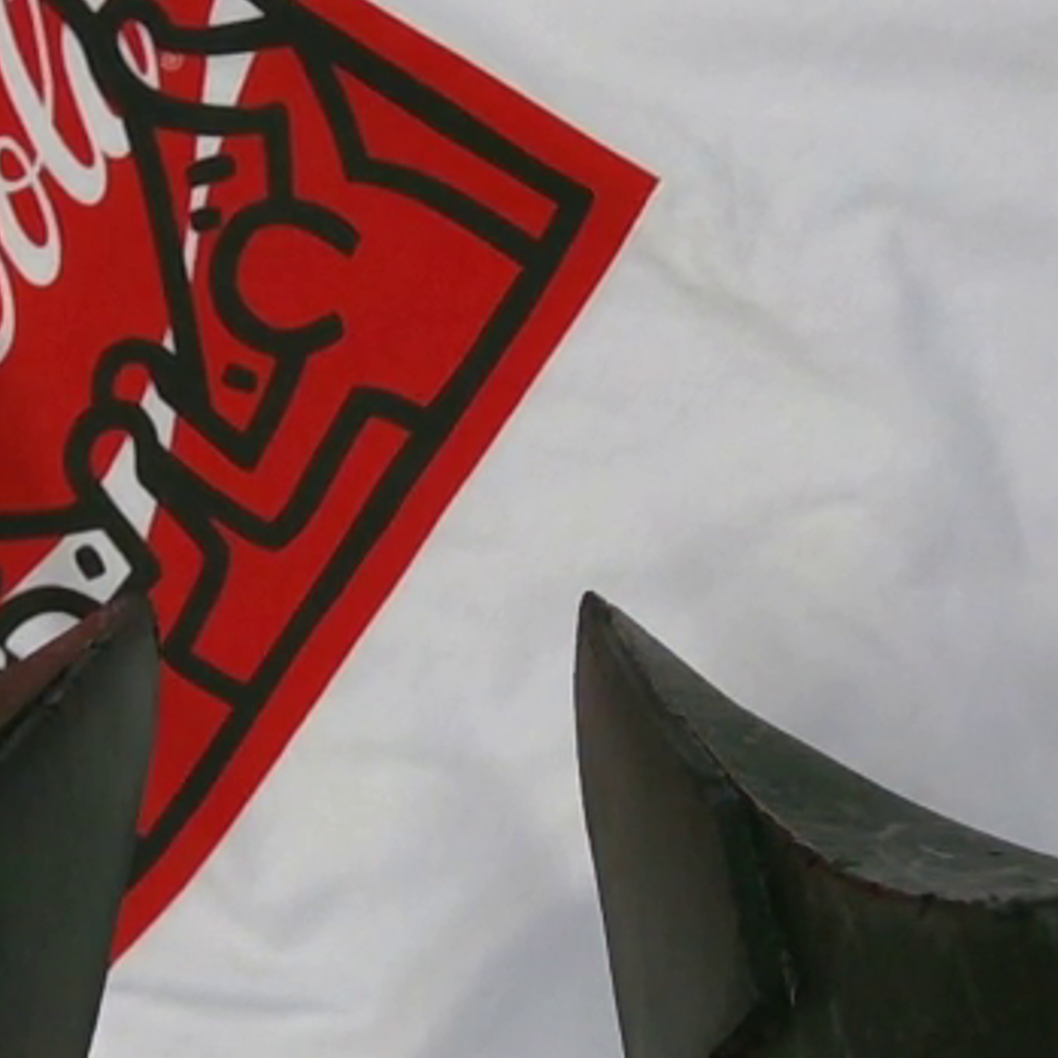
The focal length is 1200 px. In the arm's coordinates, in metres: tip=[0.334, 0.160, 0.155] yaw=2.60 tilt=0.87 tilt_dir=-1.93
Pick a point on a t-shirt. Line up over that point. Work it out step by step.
T-shirt: pixel (383, 210)
Where the gripper would land: (513, 549)
Gap right in the image ≈ -0.031 m
Gap up in the image ≈ 0.082 m
Image right, in the arm's axes = (cos(yaw), sin(yaw)) = (cos(2.60), sin(2.60)) = (-0.857, 0.516)
Image up, in the arm's axes = (-sin(yaw), cos(yaw)) = (-0.516, -0.857)
Move = gap right · image right + gap up · image up = -0.031 · (-0.857, 0.516) + 0.082 · (-0.516, -0.857) = (-0.016, -0.086) m
Goal = tip + move = (0.334, 0.160) + (-0.016, -0.086) = (0.318, 0.074) m
Distance to move = √((-0.016)² + (-0.086)²) = 0.087 m
Lined up already (within 0.02 m)? 0.087 ≥ 0.02, so no
